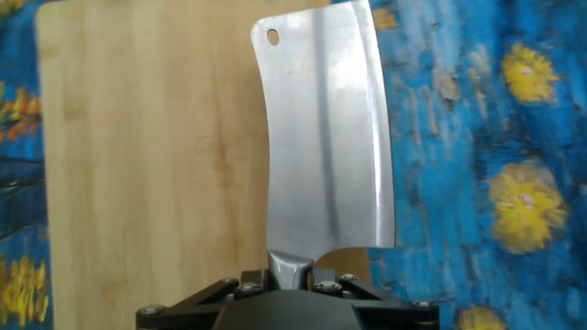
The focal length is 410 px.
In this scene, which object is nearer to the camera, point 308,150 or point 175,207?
point 308,150

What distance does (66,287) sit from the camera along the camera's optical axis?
306mm

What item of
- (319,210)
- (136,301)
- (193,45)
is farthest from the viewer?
(193,45)

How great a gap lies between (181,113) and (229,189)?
7.0 cm

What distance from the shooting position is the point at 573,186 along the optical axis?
0.32 metres

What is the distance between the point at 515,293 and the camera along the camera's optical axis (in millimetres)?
311

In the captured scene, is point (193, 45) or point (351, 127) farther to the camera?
point (193, 45)

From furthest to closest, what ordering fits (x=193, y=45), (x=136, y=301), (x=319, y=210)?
(x=193, y=45) > (x=136, y=301) > (x=319, y=210)

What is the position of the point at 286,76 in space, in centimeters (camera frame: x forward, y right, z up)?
(19.1, -0.4, 3.9)

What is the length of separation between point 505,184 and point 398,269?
0.347 feet

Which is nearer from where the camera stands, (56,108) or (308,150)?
(308,150)

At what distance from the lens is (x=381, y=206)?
17.6 cm

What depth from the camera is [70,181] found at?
0.31 m

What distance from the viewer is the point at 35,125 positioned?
33.1cm

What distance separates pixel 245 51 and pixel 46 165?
0.575 feet

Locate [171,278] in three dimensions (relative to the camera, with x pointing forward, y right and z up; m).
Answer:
(0.303, -0.091, -0.085)

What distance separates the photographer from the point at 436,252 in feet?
1.04

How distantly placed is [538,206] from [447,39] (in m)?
0.15

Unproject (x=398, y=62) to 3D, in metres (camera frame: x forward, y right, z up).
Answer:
(0.333, 0.082, 0.079)

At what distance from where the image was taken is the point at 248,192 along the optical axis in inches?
12.18

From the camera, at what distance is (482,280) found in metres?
0.31

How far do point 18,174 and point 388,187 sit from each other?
298mm

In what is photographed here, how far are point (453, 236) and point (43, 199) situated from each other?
31.8cm
